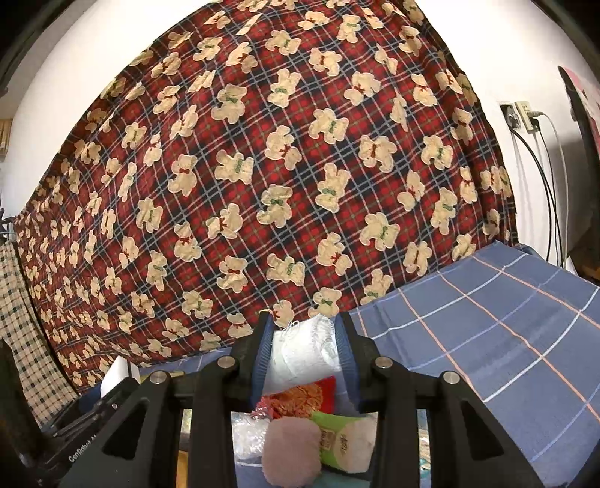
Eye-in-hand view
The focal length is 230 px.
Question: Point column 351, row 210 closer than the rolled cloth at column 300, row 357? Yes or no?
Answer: No

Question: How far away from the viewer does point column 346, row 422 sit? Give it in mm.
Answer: 151 mm

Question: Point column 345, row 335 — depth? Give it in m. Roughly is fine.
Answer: 0.09 m

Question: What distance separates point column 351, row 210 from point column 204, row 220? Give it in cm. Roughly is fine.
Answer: 26 cm

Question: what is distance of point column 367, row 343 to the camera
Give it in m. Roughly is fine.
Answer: 0.09 m

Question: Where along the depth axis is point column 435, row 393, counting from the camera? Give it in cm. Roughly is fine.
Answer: 6 cm

